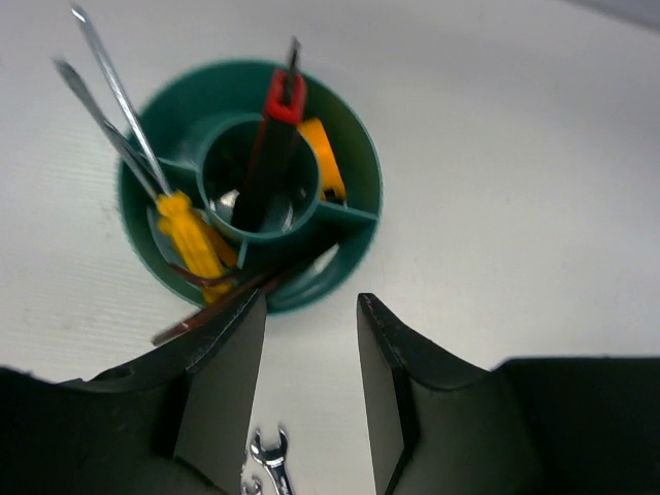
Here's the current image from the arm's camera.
If this image were split down the middle into two tiles, which tile would lack the yellow-handled screwdriver @ column 198, row 242, right or left? Right.
If you spun the picture half a turn, which of the wrench @ column 271, row 458 or the yellow-handled screwdriver @ column 198, row 242 would sit higher in the frame? The wrench.
